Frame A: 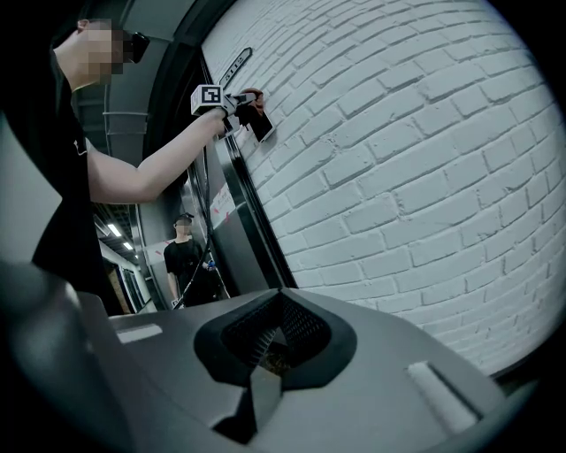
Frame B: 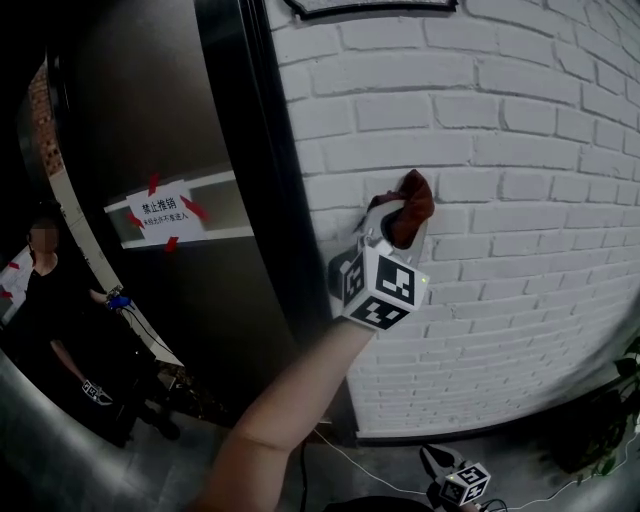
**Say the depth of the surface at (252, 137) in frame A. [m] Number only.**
0.431

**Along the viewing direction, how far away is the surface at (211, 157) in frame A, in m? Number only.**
0.988

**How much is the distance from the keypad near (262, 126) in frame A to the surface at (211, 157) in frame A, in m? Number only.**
0.870

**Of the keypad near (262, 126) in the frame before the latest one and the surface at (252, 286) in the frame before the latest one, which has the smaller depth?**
keypad near (262, 126) in the frame before the latest one

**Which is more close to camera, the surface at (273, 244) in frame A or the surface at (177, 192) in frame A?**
surface at (273, 244) in frame A

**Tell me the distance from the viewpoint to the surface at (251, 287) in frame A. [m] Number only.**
0.968

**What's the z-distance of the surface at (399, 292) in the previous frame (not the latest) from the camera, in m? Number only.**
0.250

